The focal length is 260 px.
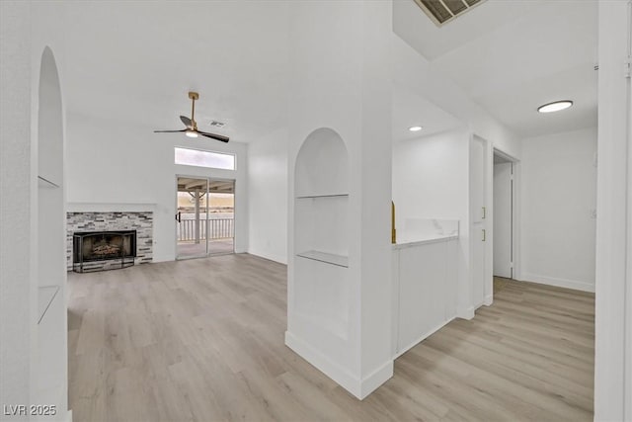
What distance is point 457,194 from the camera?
2988mm

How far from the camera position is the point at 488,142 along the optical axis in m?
3.42

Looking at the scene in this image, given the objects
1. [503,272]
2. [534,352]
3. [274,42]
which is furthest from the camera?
[503,272]

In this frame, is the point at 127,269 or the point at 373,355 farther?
the point at 127,269

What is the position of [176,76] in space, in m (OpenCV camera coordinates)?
(-1.93, -1.85, 3.55)

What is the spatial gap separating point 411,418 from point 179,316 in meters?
2.50

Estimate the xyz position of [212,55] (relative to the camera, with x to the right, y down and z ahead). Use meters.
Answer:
(-1.24, -1.87, 3.10)

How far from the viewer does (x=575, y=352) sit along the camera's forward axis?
2.25 meters

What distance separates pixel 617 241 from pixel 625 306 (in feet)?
0.81

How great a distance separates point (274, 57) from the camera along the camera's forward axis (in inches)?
124

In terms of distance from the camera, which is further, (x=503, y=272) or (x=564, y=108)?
(x=503, y=272)

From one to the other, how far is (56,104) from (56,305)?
966 millimetres

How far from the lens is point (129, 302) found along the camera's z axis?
332 cm

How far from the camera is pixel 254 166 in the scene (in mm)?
6945

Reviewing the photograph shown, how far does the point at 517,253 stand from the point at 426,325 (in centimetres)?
351

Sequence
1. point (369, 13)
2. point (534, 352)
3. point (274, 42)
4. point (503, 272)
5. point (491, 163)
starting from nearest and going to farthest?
point (369, 13), point (534, 352), point (274, 42), point (491, 163), point (503, 272)

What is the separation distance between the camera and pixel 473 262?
3.09 meters

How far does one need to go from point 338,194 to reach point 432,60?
1696 millimetres

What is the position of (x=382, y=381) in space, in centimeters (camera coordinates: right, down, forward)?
(46, 118, 178)

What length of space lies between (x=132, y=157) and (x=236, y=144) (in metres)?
2.40

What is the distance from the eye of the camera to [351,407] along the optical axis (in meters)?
1.55

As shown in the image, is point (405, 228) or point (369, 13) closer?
point (369, 13)

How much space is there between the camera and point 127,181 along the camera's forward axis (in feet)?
18.4
